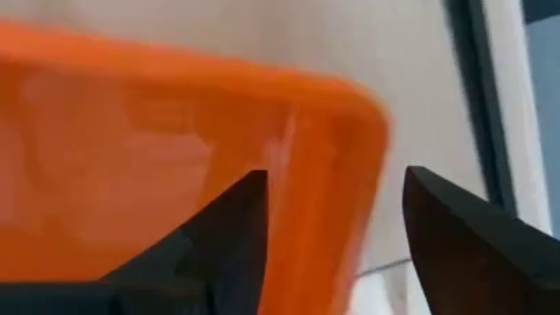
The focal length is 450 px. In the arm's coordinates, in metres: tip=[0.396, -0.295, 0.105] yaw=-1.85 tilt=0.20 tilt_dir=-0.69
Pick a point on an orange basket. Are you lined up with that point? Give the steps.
Orange basket: pixel (25, 128)
Spot straight below the gripper: (310, 132)
Gap right in the image ≈ -0.103 m
Gap up in the image ≈ 0.002 m
Image right, in the arm's axes = (cos(yaw), sin(yaw)) = (cos(-1.85), sin(-1.85)) = (-0.276, -0.961)
Image up, in the arm's axes = (-sin(yaw), cos(yaw)) = (0.961, -0.276)
Move = gap right * image right + gap up * image up = -0.103 * (-0.276, -0.961) + 0.002 * (0.961, -0.276) = (0.030, 0.098) m
Goal = tip + move = (0.396, -0.295) + (0.030, 0.098) = (0.426, -0.197) m
Length of the move = sqrt(0.030^2 + 0.098^2) = 0.102 m
Lined up (within 0.02 m)? 0.102 >= 0.02, so no
